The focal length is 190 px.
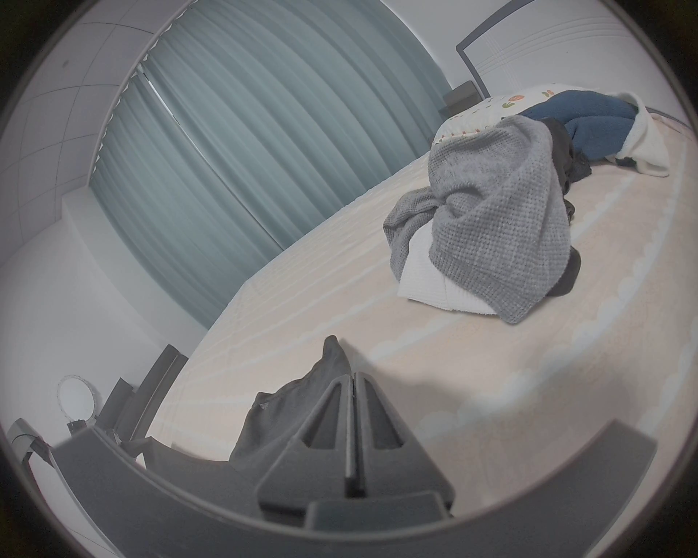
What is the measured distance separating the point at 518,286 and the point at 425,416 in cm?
10.2

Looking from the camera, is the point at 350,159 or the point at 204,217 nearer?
the point at 350,159

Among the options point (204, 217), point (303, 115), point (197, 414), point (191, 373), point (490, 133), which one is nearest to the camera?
point (490, 133)

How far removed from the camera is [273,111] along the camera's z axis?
915 mm

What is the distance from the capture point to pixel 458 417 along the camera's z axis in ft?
0.29

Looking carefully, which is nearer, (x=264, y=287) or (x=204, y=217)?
(x=264, y=287)

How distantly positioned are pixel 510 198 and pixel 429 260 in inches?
3.18

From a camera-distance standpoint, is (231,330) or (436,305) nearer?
(436,305)

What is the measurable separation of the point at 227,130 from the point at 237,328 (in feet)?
4.48

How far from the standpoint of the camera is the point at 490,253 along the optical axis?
0.318 feet

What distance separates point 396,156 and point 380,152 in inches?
4.36

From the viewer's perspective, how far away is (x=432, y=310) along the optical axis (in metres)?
0.17

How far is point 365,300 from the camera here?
0.24m

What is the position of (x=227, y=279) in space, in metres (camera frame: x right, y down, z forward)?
(-1.181, -0.002, 1.635)

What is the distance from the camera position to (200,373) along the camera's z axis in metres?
0.46

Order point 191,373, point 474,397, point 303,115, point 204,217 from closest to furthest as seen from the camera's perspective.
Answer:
point 474,397
point 191,373
point 303,115
point 204,217

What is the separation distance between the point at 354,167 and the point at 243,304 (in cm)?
106.0

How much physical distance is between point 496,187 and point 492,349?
108 mm

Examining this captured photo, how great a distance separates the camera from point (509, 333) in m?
0.11

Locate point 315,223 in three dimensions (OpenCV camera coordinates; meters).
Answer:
(-0.249, -0.408, 1.343)

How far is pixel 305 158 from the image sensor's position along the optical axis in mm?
1099

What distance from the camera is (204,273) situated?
1.60 meters

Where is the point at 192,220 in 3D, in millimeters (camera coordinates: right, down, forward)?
(-1361, -514, 1302)
